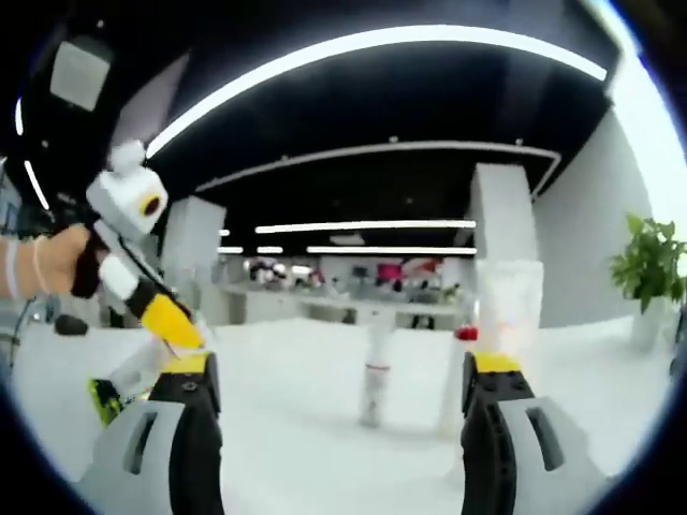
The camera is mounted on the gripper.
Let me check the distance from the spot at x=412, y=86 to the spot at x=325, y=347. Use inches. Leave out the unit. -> 89.8
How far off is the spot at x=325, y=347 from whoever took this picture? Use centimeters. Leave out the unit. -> 61.7
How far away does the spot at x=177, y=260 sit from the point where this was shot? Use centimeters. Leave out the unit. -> 366.3
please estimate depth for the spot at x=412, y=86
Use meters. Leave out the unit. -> 1.664
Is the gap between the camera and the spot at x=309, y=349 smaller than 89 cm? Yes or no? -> Yes.
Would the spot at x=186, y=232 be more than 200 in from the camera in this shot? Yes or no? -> No.
